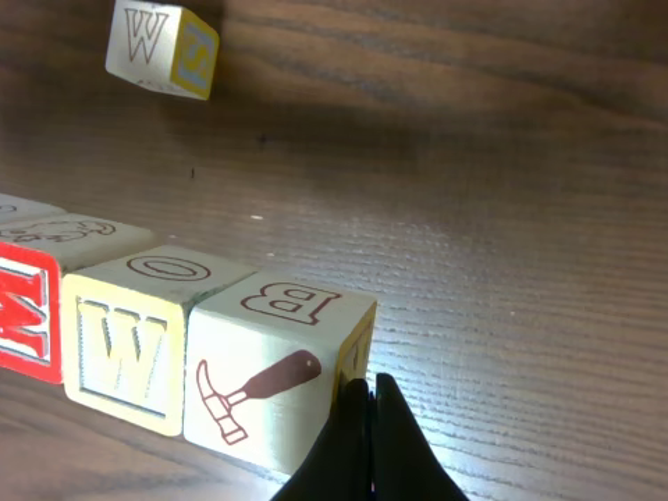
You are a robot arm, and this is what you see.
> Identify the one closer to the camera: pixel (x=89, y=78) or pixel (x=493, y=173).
pixel (x=493, y=173)
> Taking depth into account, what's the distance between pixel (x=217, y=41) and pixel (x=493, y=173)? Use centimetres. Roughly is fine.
13 centimetres
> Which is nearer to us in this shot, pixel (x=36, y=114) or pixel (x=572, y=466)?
pixel (x=572, y=466)
